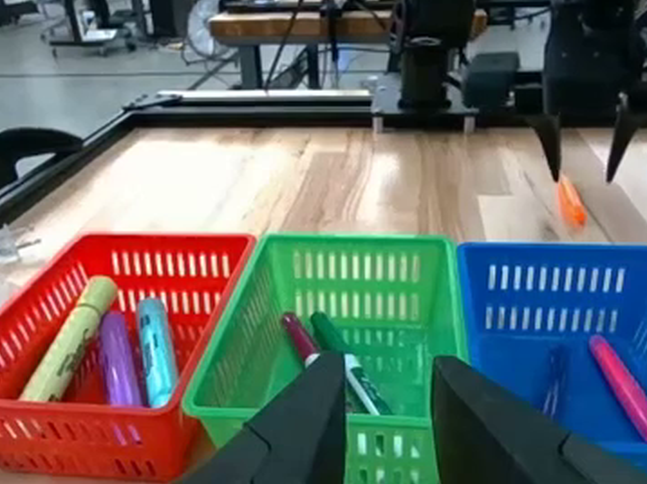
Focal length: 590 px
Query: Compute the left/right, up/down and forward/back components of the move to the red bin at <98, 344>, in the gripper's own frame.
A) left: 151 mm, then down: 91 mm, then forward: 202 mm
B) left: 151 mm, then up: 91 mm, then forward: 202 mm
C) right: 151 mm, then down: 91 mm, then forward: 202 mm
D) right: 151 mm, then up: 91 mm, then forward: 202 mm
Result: A)
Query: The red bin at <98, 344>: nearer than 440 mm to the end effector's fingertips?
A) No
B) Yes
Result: B)
